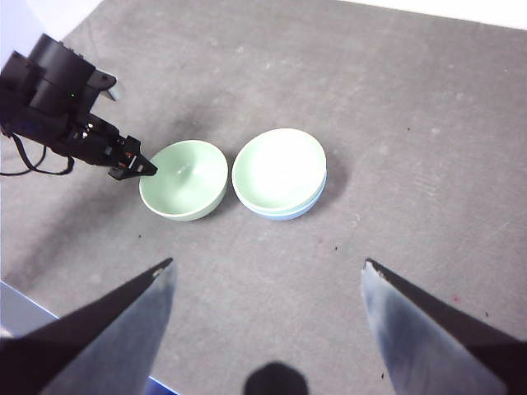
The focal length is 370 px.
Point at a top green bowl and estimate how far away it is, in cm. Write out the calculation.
Location: (278, 169)
Endpoints: (232, 170), (325, 170)
Size in pixels = 325 - 232 = 93 px
Actual size ≈ 13.2 cm
Distance = focal length × actual size / size in pixels = 370 × 13.2 / 93 = 52.5 cm
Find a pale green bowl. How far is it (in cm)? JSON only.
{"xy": [187, 187], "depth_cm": 59.5}
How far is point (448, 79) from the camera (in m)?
0.628
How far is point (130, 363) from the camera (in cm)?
9.6
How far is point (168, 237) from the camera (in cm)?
56.3
